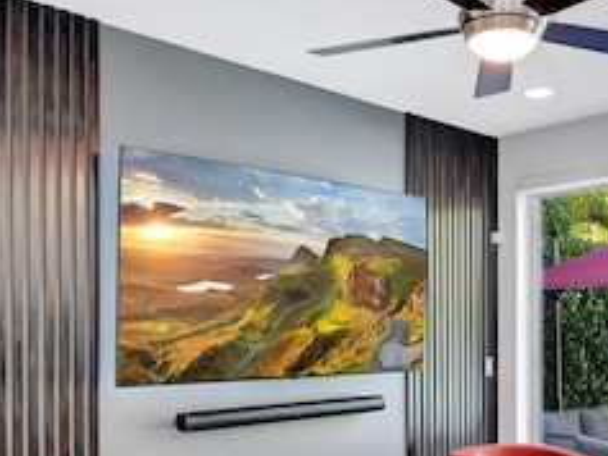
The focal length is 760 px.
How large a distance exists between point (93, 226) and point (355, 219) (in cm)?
135

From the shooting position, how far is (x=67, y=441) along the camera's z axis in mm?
3246

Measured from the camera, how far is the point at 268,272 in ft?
12.5

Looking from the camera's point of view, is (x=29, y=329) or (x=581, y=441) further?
(x=581, y=441)

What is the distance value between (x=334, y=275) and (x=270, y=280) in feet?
1.33

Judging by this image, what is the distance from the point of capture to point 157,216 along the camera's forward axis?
11.6 ft

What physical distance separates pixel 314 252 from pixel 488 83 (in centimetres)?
156

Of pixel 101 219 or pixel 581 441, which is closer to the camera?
pixel 101 219

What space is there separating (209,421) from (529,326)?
90.1 inches

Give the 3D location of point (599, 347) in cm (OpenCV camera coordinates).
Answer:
(181, 72, 439)

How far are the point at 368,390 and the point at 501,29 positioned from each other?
2.47 meters

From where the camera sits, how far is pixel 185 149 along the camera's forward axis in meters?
3.74

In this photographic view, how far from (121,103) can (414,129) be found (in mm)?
1747

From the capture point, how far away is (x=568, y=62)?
351cm

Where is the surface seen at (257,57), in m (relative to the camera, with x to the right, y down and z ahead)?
(-0.18, -0.77, 3.76)

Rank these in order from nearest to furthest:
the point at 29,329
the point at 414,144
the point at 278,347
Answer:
the point at 29,329 → the point at 278,347 → the point at 414,144

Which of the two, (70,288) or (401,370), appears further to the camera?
(401,370)

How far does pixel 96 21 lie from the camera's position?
11.5ft

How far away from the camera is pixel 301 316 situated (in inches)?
153

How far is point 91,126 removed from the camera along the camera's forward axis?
3.49m

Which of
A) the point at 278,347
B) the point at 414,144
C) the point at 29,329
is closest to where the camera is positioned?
the point at 29,329

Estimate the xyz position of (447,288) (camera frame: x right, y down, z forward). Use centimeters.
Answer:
(89, 37, 460)

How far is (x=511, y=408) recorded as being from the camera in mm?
4680
